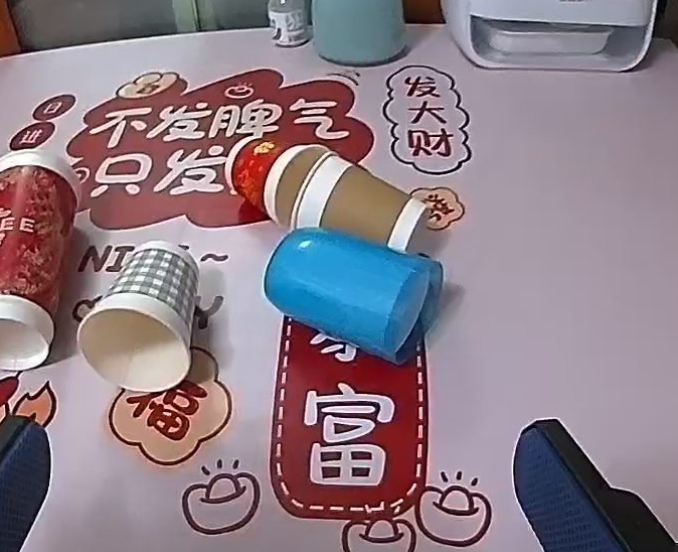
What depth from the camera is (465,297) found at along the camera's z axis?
43.7 cm

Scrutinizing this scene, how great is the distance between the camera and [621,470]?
33.2 centimetres

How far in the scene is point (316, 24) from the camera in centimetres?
70.0

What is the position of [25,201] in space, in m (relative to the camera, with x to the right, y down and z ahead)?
(-0.234, -0.055, 0.419)

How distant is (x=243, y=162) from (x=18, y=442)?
15.81 inches

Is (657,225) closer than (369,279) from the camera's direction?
No

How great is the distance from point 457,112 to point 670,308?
308mm

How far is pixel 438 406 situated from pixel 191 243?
0.789 ft

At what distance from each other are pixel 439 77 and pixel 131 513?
0.561 meters

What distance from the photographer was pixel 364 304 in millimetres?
368

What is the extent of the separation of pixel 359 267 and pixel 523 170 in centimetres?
24.6

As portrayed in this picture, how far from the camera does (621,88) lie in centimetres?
66.4

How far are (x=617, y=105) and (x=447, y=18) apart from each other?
248mm

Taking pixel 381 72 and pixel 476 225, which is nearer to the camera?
pixel 476 225

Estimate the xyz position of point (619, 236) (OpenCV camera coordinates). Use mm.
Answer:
(234, -32, 478)

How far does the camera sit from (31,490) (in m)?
0.104

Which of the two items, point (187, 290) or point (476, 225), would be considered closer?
point (187, 290)

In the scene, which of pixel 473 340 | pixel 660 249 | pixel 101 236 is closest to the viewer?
pixel 473 340

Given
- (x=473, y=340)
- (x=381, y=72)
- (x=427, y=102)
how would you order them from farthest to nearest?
(x=381, y=72), (x=427, y=102), (x=473, y=340)

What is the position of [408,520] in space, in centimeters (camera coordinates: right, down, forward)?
(4.0, 13.4, 32.0)

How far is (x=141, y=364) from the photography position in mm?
376

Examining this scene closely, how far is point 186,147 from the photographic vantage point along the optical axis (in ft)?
1.956

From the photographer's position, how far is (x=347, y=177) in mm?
442
